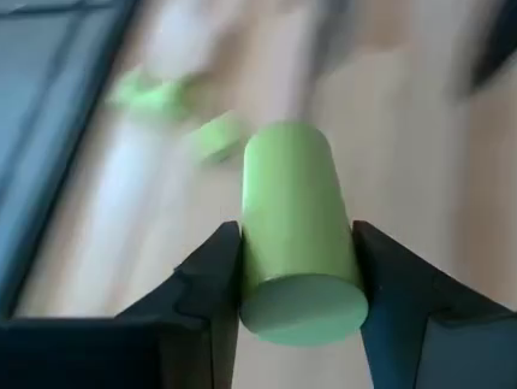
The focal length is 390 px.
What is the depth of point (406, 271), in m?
0.08
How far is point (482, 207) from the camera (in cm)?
24.7
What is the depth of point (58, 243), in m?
0.35
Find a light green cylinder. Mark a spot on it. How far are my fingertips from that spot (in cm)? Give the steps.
Where the fingertips would meet: at (297, 244), depth: about 11.0 cm
Light green cylinder: at (292, 231), depth: about 8.8 cm
Ahead = object depth - fingertip depth = 8.8 - 11.0 = -2.2 cm
Right of the fingertips: about -0.3 cm
Down from the fingertips: about -0.7 cm
Straight-line distance = sqrt(ahead^2 + right^2 + down^2) = sqrt((-2.2)^2 + (-0.3)^2 + (-0.7)^2) = 2.3 cm
